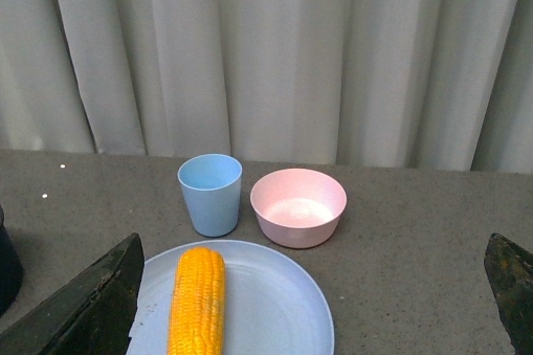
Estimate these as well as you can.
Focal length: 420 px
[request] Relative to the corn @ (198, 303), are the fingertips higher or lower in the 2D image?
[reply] higher
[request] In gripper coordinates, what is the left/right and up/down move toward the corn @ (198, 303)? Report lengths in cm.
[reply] left 7.5 centimeters; down 23.9 centimeters
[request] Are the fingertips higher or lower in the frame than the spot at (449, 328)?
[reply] higher
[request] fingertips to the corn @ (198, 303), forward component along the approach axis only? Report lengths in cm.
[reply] 18.1 centimeters
